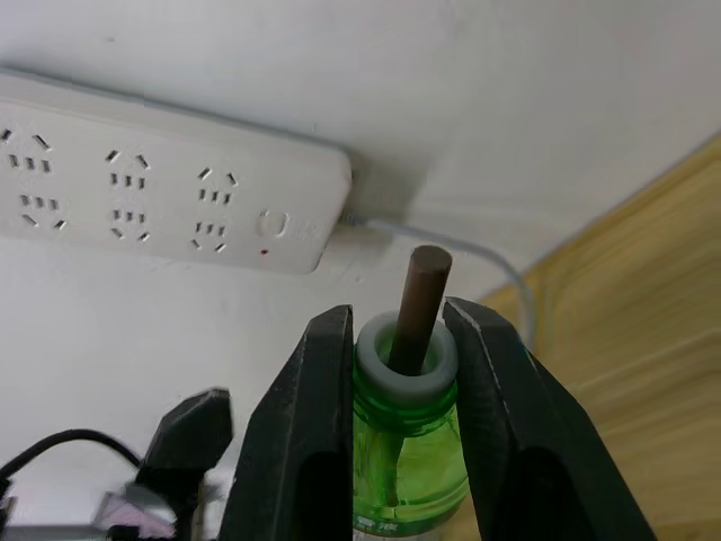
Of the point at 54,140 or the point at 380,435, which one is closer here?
the point at 380,435

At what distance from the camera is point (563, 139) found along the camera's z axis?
0.863 ft

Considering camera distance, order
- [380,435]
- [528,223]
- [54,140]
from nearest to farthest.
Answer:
[380,435], [54,140], [528,223]

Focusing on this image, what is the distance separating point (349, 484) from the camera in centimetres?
6.3

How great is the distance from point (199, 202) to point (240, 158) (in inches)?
1.47

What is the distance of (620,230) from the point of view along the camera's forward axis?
319mm

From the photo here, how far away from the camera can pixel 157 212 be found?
0.24m

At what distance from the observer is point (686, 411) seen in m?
0.26

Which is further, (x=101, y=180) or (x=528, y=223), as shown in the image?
(x=528, y=223)

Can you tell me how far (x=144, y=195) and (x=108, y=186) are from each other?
0.67 inches

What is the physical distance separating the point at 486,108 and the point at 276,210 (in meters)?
0.13

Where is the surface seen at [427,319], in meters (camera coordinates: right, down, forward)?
(0.012, 0.008, 0.080)

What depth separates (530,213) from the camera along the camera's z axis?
0.32 metres

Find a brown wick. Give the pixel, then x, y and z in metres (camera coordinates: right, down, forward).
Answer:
(420, 307), at (0.011, 0.006, 0.078)

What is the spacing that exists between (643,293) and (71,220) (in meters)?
0.35

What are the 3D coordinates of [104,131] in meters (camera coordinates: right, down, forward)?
(-0.116, -0.065, 0.198)

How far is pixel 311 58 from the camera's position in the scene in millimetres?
214

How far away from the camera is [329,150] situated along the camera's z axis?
0.770 feet
